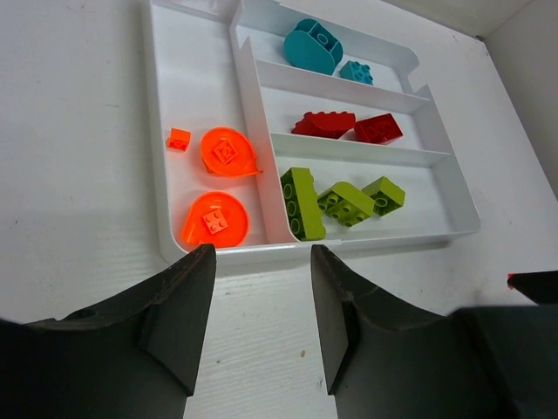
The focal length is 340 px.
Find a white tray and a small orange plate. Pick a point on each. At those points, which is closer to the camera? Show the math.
White tray: at (220, 72), depth ≈ 33.4 cm
Small orange plate: at (218, 220), depth ≈ 26.0 cm
Compare the depths: 26.0 < 33.4
Answer: small orange plate
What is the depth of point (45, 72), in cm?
25.7
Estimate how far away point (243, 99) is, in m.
0.326
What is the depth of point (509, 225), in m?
0.487
